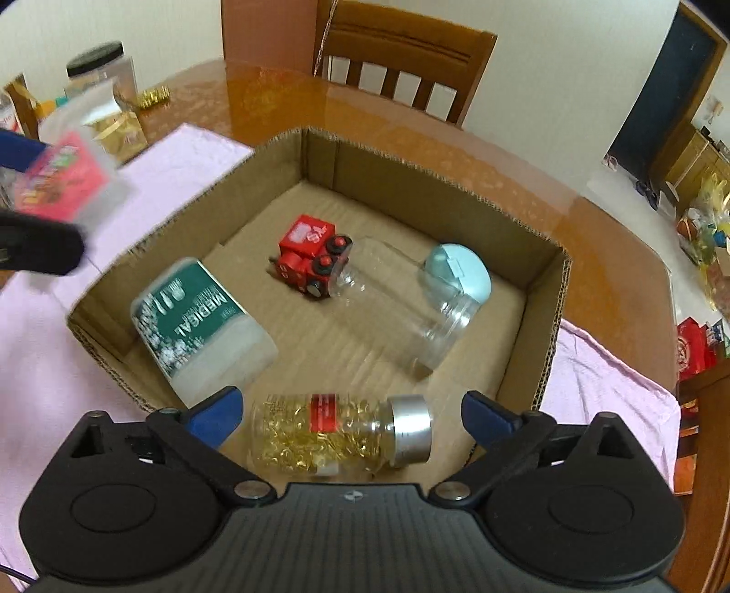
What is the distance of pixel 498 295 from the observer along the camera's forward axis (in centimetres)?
26.7

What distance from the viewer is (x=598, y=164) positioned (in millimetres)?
1397

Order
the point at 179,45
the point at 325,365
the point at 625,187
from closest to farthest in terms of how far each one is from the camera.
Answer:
the point at 325,365
the point at 179,45
the point at 625,187

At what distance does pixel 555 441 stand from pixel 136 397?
0.17 metres

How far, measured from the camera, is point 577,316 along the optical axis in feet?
0.93

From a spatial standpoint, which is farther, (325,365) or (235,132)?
(235,132)

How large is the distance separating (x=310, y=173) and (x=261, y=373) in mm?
198

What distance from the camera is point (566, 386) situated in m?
0.24

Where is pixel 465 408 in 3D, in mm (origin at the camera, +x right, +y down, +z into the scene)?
(44, 37, 125)

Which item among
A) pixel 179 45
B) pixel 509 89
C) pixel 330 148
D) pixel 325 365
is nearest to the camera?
pixel 325 365

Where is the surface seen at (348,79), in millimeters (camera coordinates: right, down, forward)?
(-12, -536, 645)

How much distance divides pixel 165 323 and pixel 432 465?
7.19 inches

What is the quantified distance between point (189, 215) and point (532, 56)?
6.104ft

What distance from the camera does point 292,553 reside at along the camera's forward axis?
0.04 meters

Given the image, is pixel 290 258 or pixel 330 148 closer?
pixel 290 258

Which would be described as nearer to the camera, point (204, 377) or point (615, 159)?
point (204, 377)

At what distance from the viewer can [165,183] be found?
311 millimetres

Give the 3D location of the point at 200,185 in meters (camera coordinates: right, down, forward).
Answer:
(-0.160, -0.134, 0.311)

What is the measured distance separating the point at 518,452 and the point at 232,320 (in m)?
0.16

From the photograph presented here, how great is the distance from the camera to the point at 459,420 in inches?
8.16

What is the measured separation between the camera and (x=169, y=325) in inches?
6.92

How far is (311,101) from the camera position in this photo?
16.78 inches

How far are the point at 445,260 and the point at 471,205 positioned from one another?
1.99 inches
